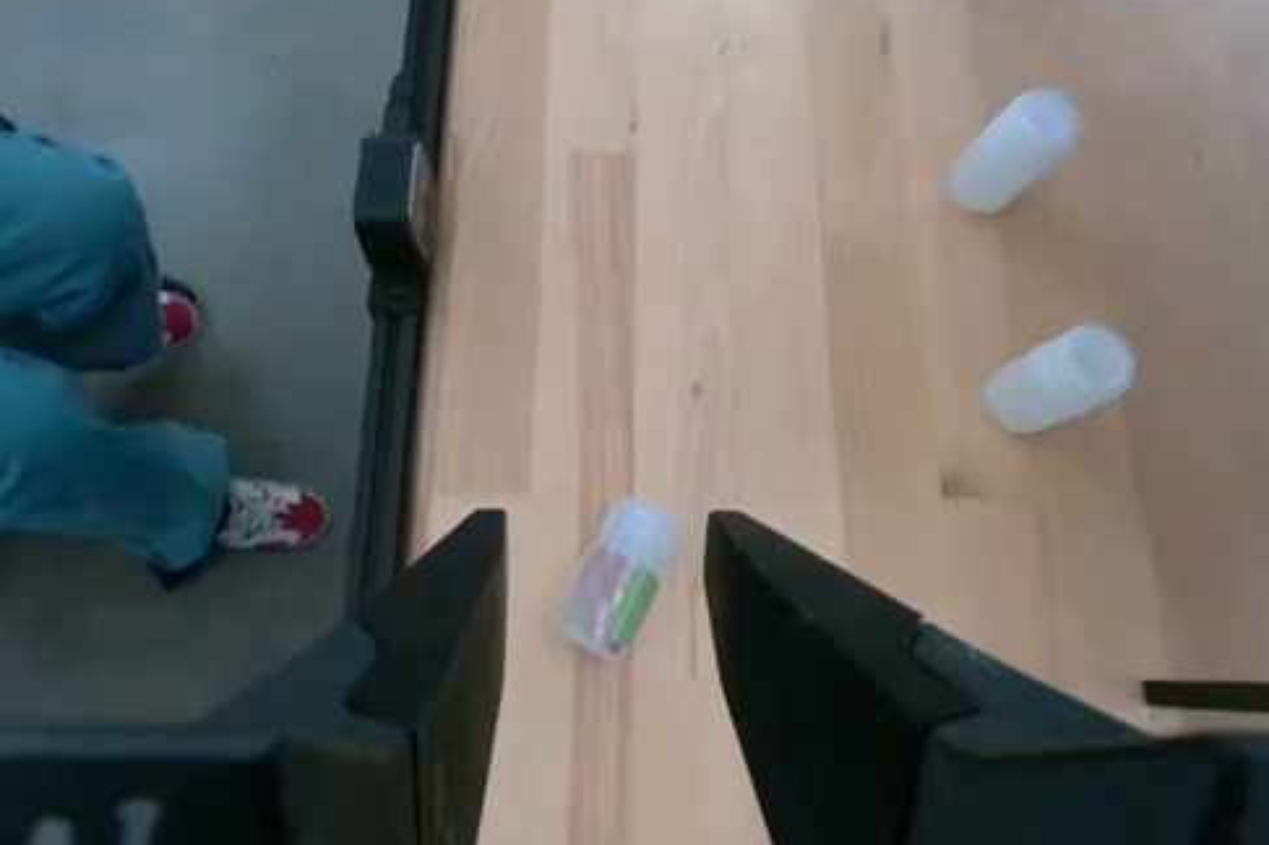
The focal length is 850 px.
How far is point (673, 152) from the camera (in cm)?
43.7
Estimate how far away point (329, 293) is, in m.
1.286
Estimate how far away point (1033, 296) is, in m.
0.418
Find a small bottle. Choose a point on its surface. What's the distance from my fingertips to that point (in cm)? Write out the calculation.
Where the fingertips would meet: pixel (623, 544), depth ≈ 10.9 cm
Small bottle: pixel (621, 569), depth ≈ 34.2 cm
Ahead = object depth - fingertip depth = 34.2 - 10.9 = 23.3 cm
Right of the fingertips ≈ 2.2 cm
Down from the fingertips ≈ 5.0 cm
Total distance = √(ahead² + right² + down²) = √(23.3² + 2.2² + 5.0²) = 23.9 cm
